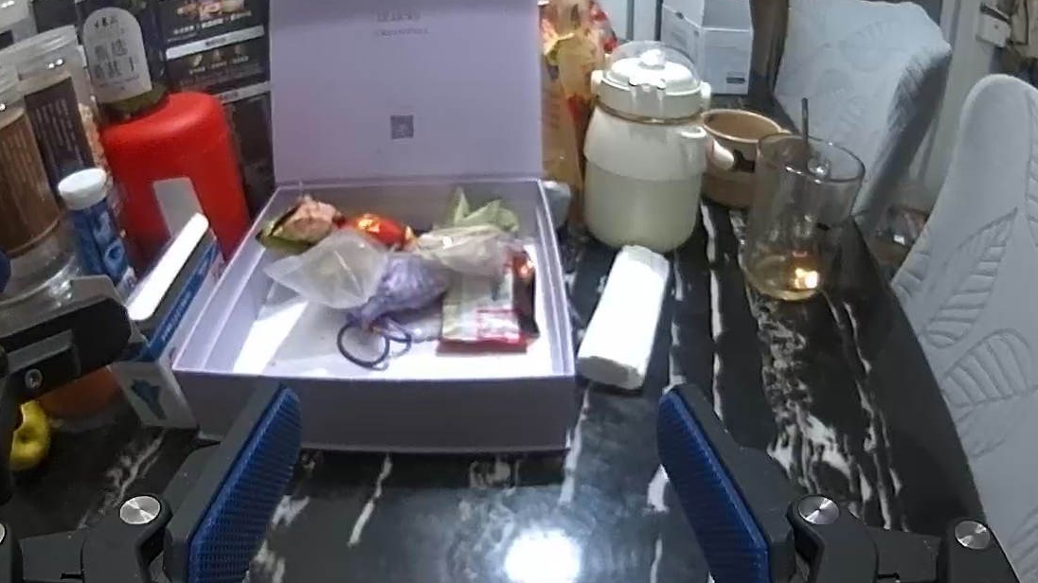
Could you check if the red snack packet is to the left or right of the cream pot at <643, 163> in this image?
=> left
In the photo, compared with the white roll, is the open lilac box at <377, 408> down or up?
=> down
As the image shows it, is the cream pot at <643, 163> left or right of the open lilac box at <377, 408>?
=> right
In this photo, with respect to the white roll, does the open lilac box at <377, 408> appear left or right?
=> left
For the lilac pouch to end up at the cream pot at <643, 163>, does it shift right or left?
=> right
On the screen, to get to the red snack packet, which vertical direction does the open lilac box at <377, 408> need to take?
=> up
